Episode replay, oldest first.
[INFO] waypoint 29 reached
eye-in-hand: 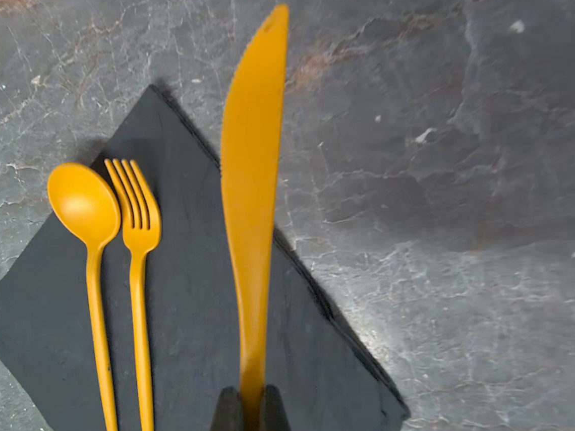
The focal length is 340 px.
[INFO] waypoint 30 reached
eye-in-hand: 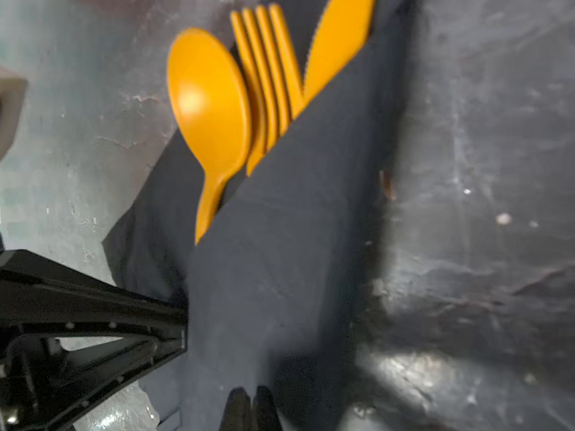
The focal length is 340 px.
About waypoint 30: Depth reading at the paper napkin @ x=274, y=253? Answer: Depth: 9.8 cm.
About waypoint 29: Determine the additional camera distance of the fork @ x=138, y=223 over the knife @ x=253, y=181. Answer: Depth difference is 9.1 cm.
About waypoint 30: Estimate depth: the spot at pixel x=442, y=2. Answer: 7.6 cm.
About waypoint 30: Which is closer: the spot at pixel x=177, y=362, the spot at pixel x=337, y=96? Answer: The spot at pixel x=337, y=96, by the look of it.
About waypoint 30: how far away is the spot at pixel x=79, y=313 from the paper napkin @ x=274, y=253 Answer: I get 7.9 cm.
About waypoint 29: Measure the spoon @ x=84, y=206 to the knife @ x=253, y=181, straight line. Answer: Around 13.0 cm, point to point.
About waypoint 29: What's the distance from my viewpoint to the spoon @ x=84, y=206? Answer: It's roughly 16.7 cm from the lens.
